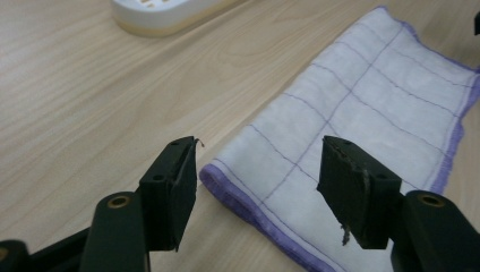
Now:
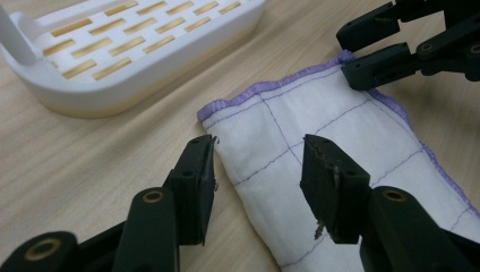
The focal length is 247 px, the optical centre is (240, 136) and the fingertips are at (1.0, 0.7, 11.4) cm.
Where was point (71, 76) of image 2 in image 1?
[146, 1]
